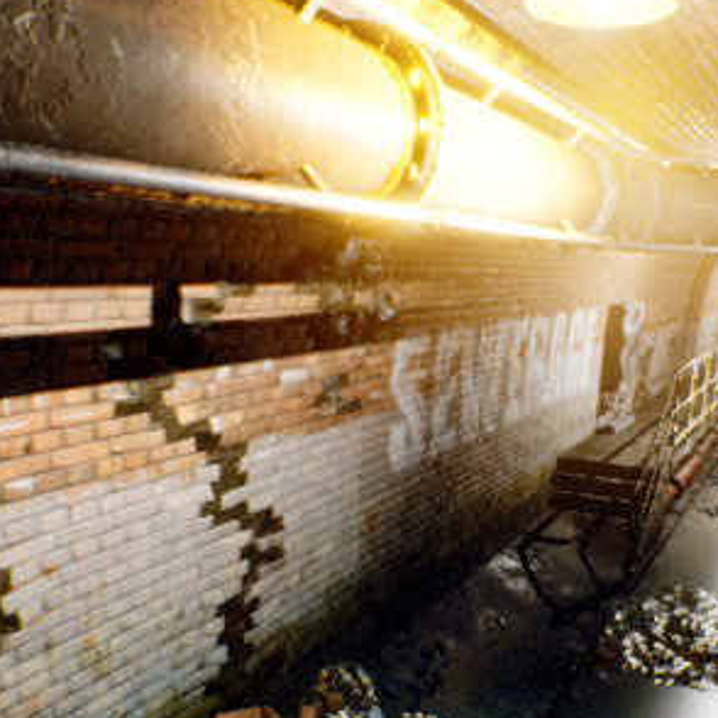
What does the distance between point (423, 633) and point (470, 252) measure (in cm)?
322

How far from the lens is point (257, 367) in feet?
15.7

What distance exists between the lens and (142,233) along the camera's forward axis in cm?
384

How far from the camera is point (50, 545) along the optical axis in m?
3.72

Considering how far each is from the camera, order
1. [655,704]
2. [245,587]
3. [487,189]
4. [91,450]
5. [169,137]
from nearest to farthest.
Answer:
[169,137] < [487,189] < [91,450] < [245,587] < [655,704]

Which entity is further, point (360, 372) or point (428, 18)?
point (360, 372)

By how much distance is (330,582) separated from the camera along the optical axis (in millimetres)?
5637

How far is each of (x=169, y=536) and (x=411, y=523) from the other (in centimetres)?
275

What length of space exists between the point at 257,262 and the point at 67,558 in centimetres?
180

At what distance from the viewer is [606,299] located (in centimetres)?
1092

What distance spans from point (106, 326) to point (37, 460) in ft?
2.18

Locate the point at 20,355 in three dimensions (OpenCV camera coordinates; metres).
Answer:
(-1.34, 0.02, 3.52)

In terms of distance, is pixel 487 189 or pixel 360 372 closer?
pixel 487 189

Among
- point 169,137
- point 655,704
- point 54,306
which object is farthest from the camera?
point 655,704

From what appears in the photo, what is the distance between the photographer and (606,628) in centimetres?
690

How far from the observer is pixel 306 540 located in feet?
17.6

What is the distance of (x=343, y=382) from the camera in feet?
18.1

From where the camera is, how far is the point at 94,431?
3875 mm

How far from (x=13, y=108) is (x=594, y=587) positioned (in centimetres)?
750

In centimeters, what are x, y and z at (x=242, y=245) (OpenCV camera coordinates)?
(-56, -56, 440)

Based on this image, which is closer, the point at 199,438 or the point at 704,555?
the point at 199,438

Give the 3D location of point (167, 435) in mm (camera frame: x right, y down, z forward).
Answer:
(-938, 423, 4210)

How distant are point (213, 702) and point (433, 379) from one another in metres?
3.15
